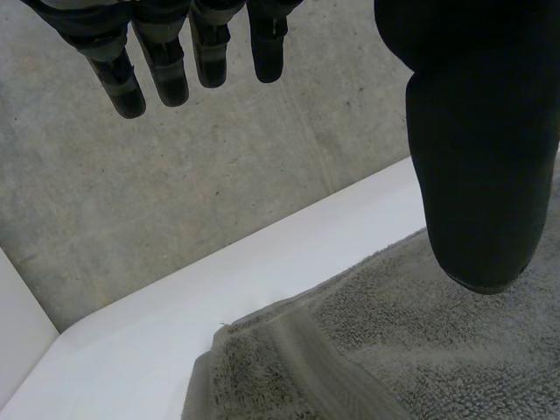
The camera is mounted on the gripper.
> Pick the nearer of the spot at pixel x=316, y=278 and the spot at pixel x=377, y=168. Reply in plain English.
Going with the spot at pixel x=316, y=278.
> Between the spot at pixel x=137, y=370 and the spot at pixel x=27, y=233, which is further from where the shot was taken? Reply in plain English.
The spot at pixel x=27, y=233, by depth.
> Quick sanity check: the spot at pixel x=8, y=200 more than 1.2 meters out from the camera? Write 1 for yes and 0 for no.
0
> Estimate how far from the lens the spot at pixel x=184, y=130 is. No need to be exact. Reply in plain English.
Depth: 0.61 meters.
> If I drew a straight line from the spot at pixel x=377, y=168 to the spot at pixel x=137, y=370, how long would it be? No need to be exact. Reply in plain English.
Roughly 0.56 meters.
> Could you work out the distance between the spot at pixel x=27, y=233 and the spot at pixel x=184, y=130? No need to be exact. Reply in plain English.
It's about 0.31 meters.
